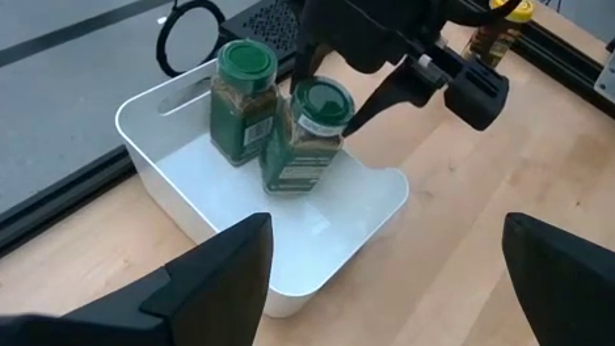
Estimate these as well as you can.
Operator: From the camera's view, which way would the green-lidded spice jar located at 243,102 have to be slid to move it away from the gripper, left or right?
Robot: left
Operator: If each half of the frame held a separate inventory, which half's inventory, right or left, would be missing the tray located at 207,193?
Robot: right
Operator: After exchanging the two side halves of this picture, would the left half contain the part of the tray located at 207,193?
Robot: no
